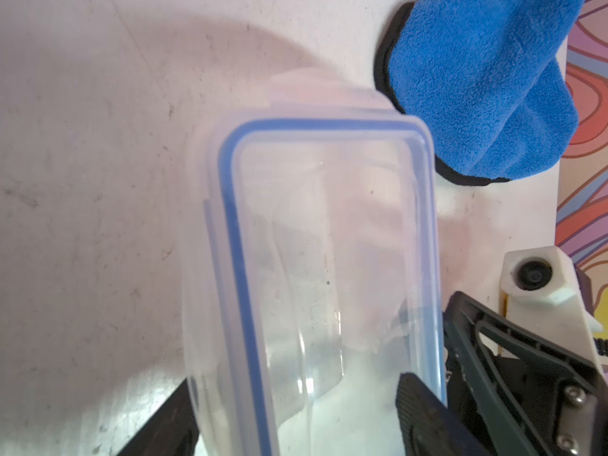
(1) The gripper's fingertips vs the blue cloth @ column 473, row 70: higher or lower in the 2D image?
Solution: Lower.
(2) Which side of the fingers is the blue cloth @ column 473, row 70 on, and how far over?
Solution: Right 4.6 in.
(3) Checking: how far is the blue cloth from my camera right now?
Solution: 7.5 in.
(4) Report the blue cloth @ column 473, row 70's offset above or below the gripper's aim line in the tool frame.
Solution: Up 3.6 in.
